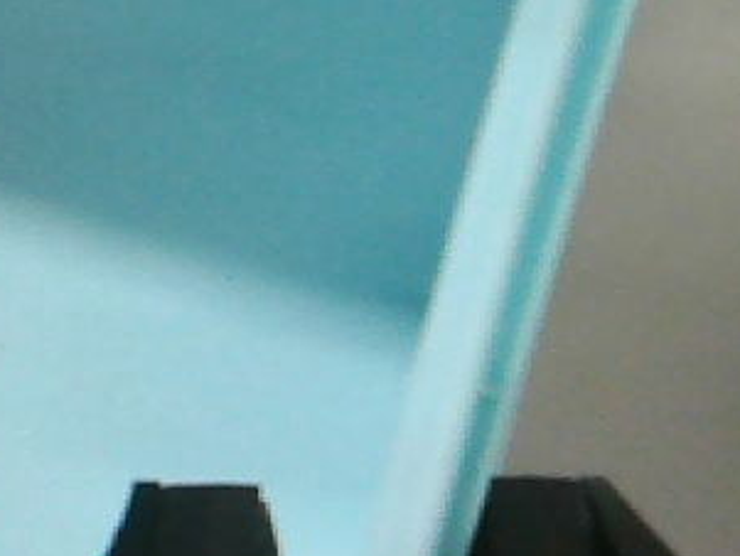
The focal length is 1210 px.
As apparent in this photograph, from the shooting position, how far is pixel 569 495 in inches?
4.37

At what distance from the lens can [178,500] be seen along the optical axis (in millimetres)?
108

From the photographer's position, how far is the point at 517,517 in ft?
0.353

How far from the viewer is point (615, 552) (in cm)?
10.1

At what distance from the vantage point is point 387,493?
0.117 meters

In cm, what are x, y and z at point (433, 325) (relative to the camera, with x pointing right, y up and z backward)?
(0.7, -0.5, -12.8)

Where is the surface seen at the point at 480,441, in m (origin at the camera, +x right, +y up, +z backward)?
(0.011, -0.016, -0.119)

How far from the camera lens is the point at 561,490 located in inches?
4.41

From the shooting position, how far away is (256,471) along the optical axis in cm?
22.8

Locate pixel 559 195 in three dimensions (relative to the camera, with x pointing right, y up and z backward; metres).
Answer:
(0.021, 0.009, -0.133)

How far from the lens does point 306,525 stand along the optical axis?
0.234 metres

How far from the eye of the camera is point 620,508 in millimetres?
109
